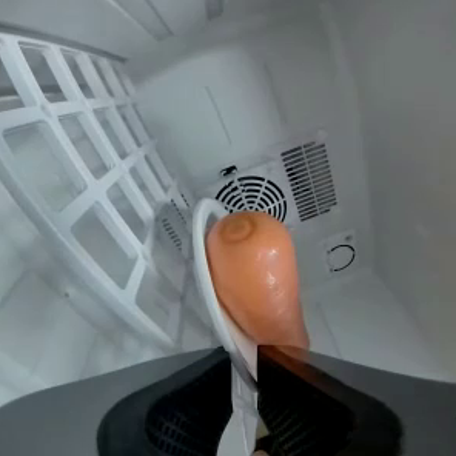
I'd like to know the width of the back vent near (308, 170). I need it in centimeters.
4.5

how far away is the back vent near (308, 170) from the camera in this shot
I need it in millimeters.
237

